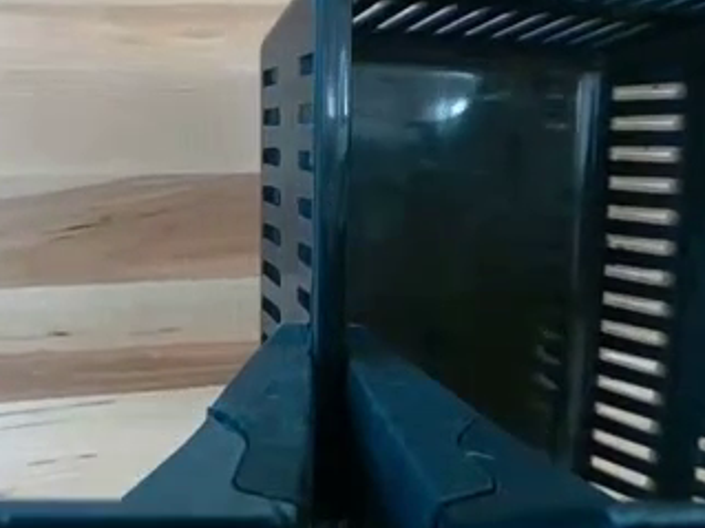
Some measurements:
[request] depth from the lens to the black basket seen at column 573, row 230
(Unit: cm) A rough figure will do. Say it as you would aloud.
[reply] Twenty-one centimetres.
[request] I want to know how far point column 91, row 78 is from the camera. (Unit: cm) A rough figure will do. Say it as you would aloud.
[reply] Twenty-eight centimetres.
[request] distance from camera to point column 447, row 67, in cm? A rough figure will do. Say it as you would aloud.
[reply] Nineteen centimetres.
